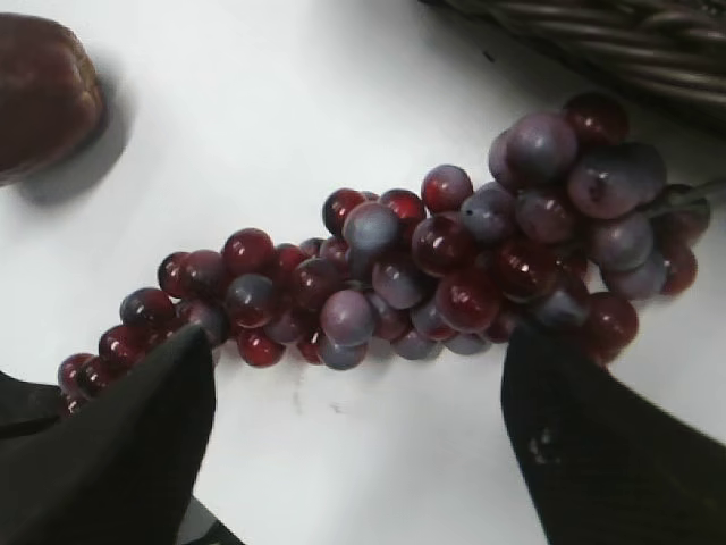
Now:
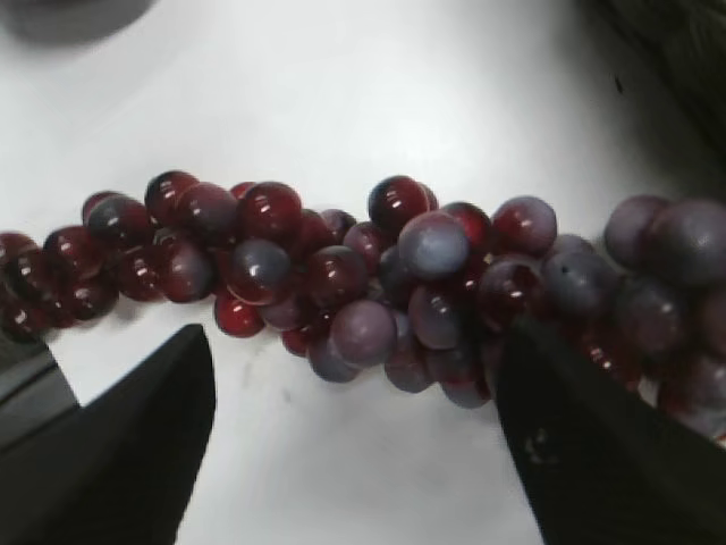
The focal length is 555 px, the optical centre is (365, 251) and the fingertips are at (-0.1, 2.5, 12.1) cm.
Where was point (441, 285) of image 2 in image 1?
[389, 256]
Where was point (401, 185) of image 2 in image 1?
[341, 196]
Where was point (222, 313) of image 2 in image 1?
[246, 351]
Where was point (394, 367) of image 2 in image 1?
[392, 341]
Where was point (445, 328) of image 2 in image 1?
[401, 288]
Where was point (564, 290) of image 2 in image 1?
[476, 225]
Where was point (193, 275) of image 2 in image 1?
[209, 325]
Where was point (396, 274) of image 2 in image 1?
[358, 263]
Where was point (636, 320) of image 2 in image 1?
[531, 223]
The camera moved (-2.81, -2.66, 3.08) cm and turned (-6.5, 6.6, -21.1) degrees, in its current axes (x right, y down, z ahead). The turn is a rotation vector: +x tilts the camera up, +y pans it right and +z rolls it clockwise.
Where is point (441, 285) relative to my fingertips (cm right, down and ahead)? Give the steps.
Match in image 1: (389, 256)
Lens distortion: small
Corrected for the turn = (389, 256) rotated by (6.5, -6.6, 21.1) degrees = (334, 191)
Shift in x = 334 − 441 = -107 px
Pixels from centre = 334 − 365 = -31 px
Depth = (focal length × move right − pixels from centre × move ahead) ÷ shift = (555 × (-2.81) − (-31) × 3.08) ÷ (-107) = (-1559.55 − (-95.48)) ÷ (-107) = -1464.07 ÷ (-107) = 13.7 cm
Right of the camera = (x − centre x) × depth ÷ focal length = (441 − 365) × 13.7 ÷ 555 = 1.9 cm
Down from the camera = (y − centre y) × depth ÷ focal length = (285 − 251) × 13.7 ÷ 555 = 0.8 cm
Offset = (right, down, depth) − fingertips = (1.9, 0.8, 13.7) − (-0.1, 2.5, 12.1) = (2.0, -1.7, 1.6) cm
Between the fingers? no
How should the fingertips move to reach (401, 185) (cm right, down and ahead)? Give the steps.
Match in image 1: (341, 196)
Lens distortion: small
Corrected for the turn = (341, 196) rotated by (6.5, -6.6, 21.1) degrees = (311, 115)
Shift in x = 311 − 401 = -90 px
Pixels from centre = 311 − 365 = -54 px
Depth = (focal length × move right − pixels from centre × move ahead) ÷ shift = (555 × (-2.81) − (-54) × 3.08) ÷ (-90) = (-1559.55 − (-166.32)) ÷ (-90) = -1393.23 ÷ (-90) = 15.5 cm
Right of the camera = (x − centre x) × depth ÷ focal length = (401 − 365) × 15.5 ÷ 555 = 1.0 cm
Down from the camera = (y − centre y) × depth ÷ focal length = (185 − 251) × 15.5 ÷ 555 = -1.8 cm
Offset = (right, down, depth) − fingertips = (1.0, -1.8, 15.5) − (-0.1, 2.5, 12.1) = (1.1, -4.3, 3.4) cm
Between the fingers? no
